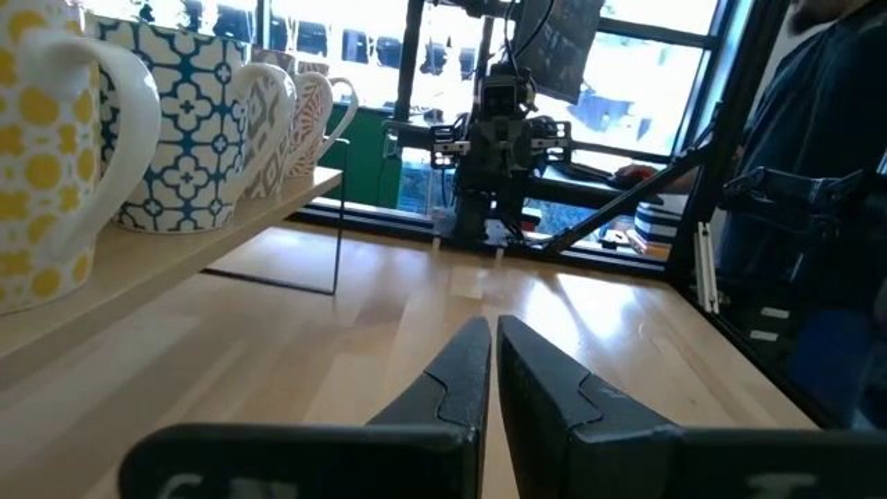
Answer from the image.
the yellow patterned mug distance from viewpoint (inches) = 6.1
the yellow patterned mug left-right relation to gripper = left
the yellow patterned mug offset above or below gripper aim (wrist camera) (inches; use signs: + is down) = -0.7
